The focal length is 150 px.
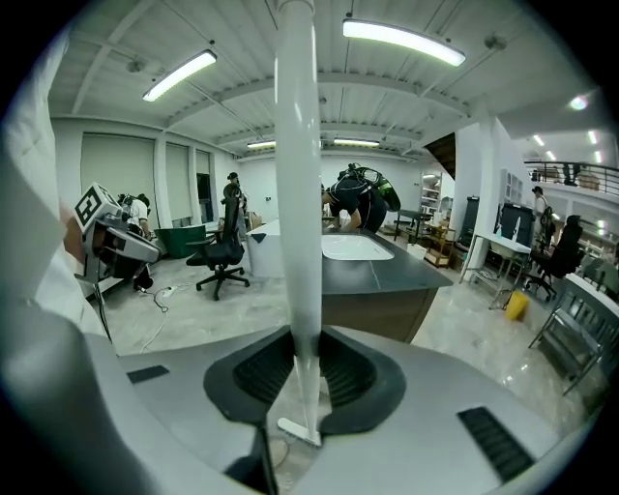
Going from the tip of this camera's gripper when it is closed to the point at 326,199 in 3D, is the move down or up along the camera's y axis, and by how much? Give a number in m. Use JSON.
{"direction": "up", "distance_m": 0.580}

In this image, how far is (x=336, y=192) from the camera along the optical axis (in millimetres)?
1268

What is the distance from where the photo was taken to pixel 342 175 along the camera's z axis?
1320 mm

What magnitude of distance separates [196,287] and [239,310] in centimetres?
73.8

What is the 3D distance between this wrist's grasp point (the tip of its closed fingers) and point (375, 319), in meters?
0.424

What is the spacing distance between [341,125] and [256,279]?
368.4 cm

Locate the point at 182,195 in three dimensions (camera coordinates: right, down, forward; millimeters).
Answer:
(-3059, -1384, 2711)

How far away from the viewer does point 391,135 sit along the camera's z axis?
8.572ft

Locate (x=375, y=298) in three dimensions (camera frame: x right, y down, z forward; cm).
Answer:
(19.2, 13.1, 39.8)

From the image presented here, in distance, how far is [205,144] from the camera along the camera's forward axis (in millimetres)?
2789

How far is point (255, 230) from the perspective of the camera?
182.8 centimetres

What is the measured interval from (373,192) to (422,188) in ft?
14.330

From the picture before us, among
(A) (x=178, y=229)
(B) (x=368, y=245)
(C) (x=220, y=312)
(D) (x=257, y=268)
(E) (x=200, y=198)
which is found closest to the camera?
(B) (x=368, y=245)

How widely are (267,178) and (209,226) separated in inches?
92.38

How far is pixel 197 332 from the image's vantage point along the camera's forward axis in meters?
0.963

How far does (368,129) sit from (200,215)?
468.3cm

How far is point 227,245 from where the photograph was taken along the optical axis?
1349 mm

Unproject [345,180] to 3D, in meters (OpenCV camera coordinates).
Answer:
(0.329, -0.677, 1.249)

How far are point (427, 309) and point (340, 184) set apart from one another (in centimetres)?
118.3

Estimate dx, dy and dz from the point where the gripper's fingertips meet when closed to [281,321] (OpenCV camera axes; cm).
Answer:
(-23.0, 52.0, 105.0)

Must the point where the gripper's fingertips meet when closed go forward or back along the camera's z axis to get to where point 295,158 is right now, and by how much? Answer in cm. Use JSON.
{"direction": "back", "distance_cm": 5.2}

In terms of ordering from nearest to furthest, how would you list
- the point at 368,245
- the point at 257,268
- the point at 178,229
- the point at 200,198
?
the point at 368,245, the point at 257,268, the point at 178,229, the point at 200,198

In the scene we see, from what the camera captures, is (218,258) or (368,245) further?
(218,258)

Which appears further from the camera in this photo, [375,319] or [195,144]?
[195,144]

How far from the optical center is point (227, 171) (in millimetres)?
3877

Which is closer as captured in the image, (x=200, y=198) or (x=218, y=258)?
(x=218, y=258)

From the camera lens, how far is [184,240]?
2.393 m
